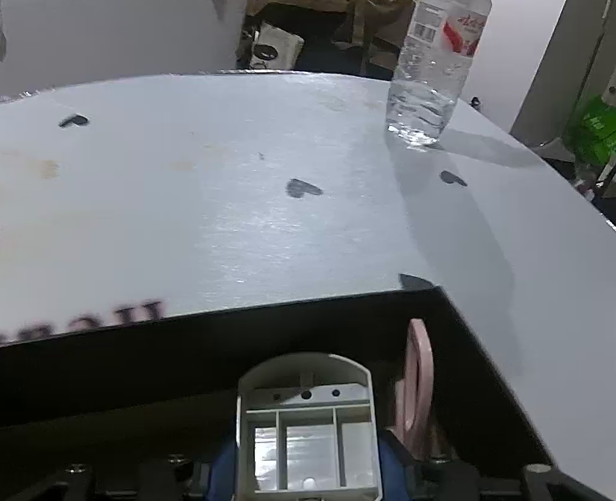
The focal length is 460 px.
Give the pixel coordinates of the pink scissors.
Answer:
(416,377)

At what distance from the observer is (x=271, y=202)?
1.010 feet

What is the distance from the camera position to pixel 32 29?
2.516ft

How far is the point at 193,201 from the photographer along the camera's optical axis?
293 millimetres

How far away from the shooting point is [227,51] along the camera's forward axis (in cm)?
102.7

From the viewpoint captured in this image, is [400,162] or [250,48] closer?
[400,162]

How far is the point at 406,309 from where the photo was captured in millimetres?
161

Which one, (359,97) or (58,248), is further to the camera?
(359,97)

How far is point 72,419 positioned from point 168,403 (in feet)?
0.12

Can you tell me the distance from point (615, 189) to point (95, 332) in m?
1.64

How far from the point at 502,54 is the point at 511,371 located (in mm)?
1668

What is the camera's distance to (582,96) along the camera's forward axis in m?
1.54

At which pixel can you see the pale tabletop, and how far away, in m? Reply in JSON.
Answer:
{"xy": [249, 206], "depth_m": 0.299}

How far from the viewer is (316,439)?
0.12 m

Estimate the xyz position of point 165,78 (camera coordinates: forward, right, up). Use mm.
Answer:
(463, -154, 195)

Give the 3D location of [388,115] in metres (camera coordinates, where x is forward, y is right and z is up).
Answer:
(0.453, 0.082, 0.142)

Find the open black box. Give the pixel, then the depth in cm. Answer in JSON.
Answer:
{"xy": [164, 352], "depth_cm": 13.6}

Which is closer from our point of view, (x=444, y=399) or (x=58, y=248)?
(x=444, y=399)

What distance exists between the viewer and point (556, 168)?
1567 millimetres

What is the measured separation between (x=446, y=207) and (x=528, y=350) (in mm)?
144

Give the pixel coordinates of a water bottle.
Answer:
[441, 48]
